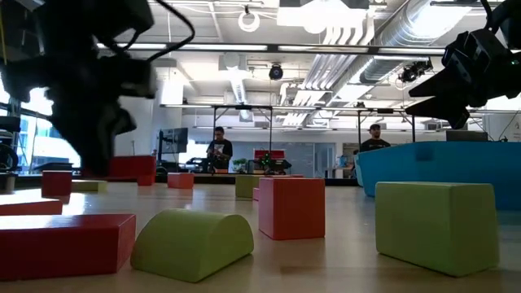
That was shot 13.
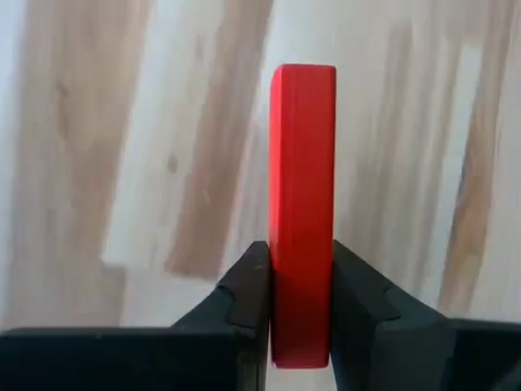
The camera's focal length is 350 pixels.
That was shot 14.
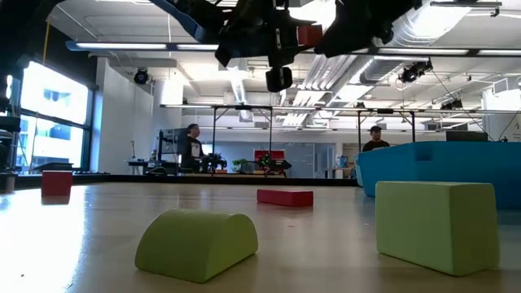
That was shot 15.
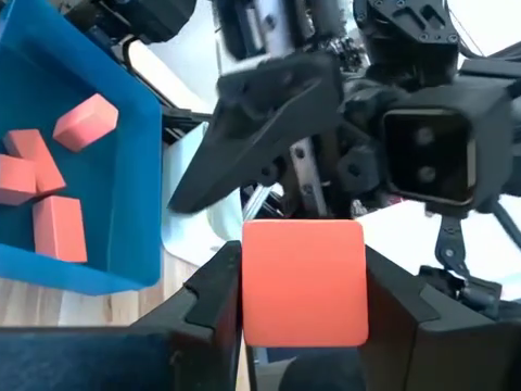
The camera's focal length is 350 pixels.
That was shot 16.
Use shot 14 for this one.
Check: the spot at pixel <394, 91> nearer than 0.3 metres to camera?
yes

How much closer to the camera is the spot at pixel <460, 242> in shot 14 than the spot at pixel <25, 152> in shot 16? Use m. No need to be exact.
0.18 metres

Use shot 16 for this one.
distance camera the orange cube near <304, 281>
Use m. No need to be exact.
roughly 0.09 metres

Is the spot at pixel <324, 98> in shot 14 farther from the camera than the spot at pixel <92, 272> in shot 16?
no

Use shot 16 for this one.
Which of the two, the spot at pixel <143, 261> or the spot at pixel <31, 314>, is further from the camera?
the spot at pixel <143, 261>

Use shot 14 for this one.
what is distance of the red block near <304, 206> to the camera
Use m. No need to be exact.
roughly 0.08 metres

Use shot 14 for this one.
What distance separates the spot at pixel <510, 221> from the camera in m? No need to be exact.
roughly 0.14 metres

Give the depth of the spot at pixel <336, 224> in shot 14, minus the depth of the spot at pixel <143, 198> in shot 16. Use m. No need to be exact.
-0.26 metres

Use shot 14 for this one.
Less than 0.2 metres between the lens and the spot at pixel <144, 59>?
yes

